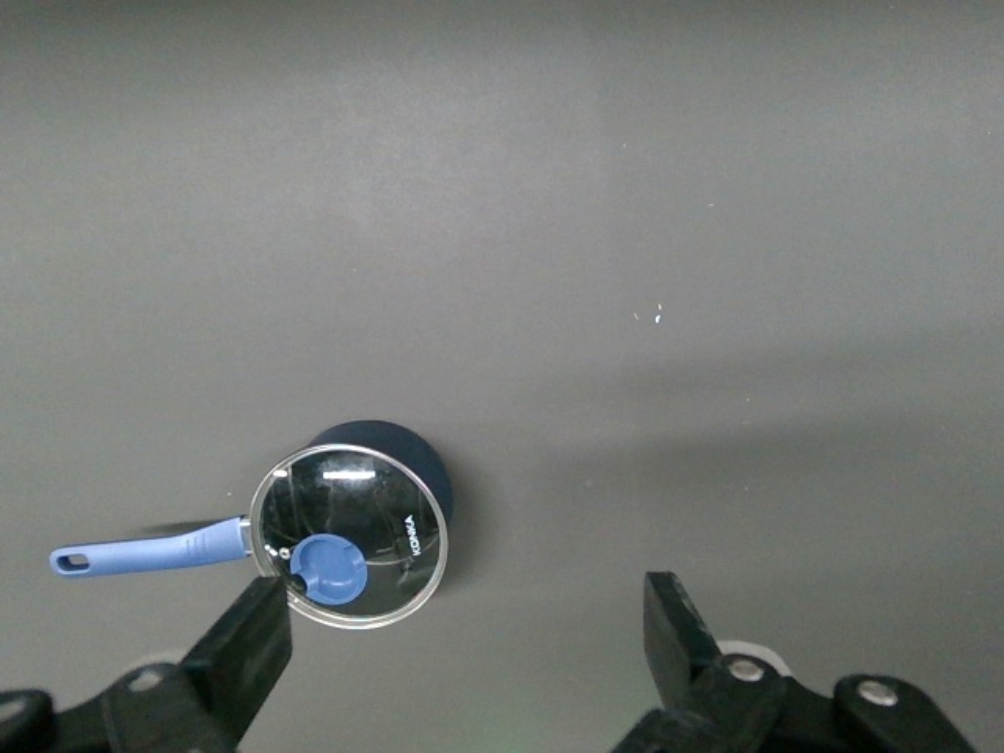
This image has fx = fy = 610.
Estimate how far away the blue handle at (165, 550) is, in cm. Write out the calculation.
True span ≈ 17.2 cm
Edge pixels: (53, 570), (241, 537)
Span in pixels = √((241 − 53)² + (570 − 537)²) = 191 px
Depth = focal length × true span ÷ span in pixels = 610 × 17.2 ÷ 191 = 54.9 cm
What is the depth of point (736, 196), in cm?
50.5
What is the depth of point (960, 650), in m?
0.591
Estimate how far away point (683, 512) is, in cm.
57.5
